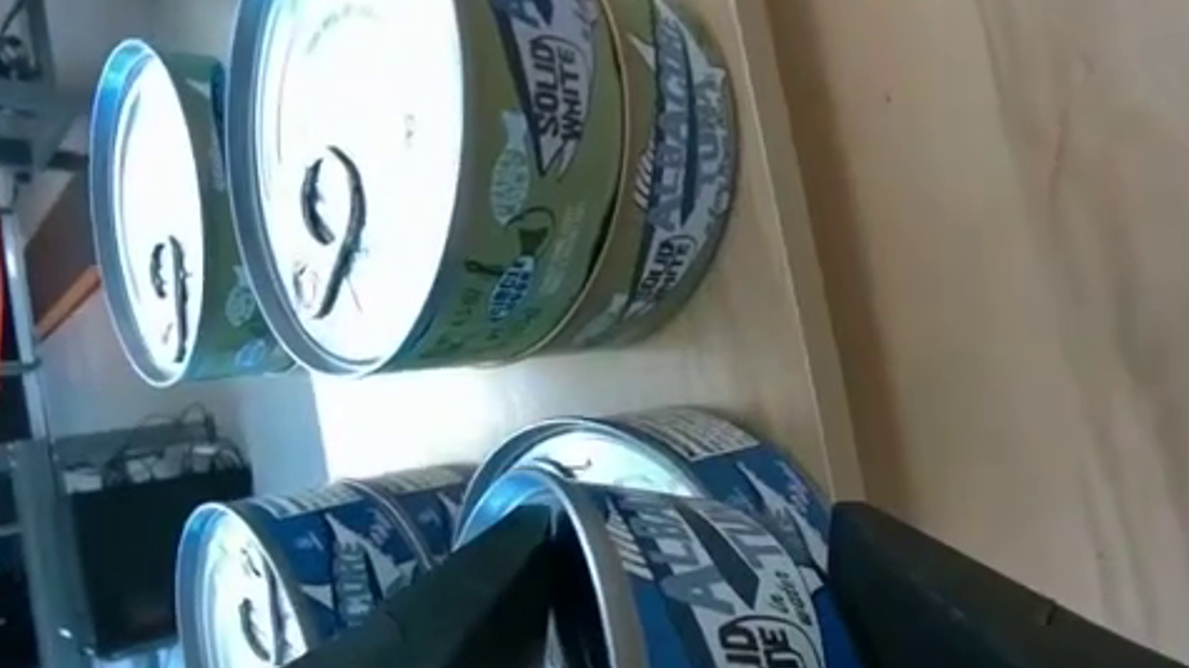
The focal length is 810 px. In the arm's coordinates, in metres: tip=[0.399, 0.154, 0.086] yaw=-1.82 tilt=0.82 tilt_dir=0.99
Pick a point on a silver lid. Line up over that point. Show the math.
Silver lid: at (148, 208)
Where the gripper would land: (703, 544)
Offset right in the image ≈ -0.157 m
Offset up in the image ≈ 0.057 m
Image right, in the arm's axes = (cos(yaw), sin(yaw)) = (cos(-1.82), sin(-1.82)) = (-0.247, -0.969)
Image up, in the arm's axes = (-sin(yaw), cos(yaw)) = (0.969, -0.247)
Move = offset right × image right + offset up × image up = -0.157 × (-0.247, -0.969) + 0.057 × (0.969, -0.247) = (0.094, 0.138) m
Target = tip + move = (0.399, 0.154) + (0.094, 0.138) = (0.493, 0.292) m
Length of the move = √(0.094² + 0.138²) = 0.167 m
Lined up already (within 0.02 m)? 0.167 ≥ 0.02, so no
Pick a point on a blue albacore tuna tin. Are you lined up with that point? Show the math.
Blue albacore tuna tin: at (291, 559)
Where the gripper would land: (703, 544)
Offset right in the image ≈ -0.096 m
Offset up in the image ≈ -0.019 m
Image right, in the arm's axes = (cos(yaw), sin(yaw)) = (cos(-1.82), sin(-1.82)) = (-0.247, -0.969)
Image up, in the arm's axes = (-sin(yaw), cos(yaw)) = (0.969, -0.247)
Move = offset right × image right + offset up × image up = -0.096 × (-0.247, -0.969) + (-0.019) × (0.969, -0.247) = (0.005, 0.098) m
Target = tip + move = (0.399, 0.154) + (0.005, 0.098) = (0.404, 0.252) m
Length of the move = √(0.005² + 0.098²) = 0.098 m
Lined up (within 0.02 m)? 0.098 ≥ 0.02, so no
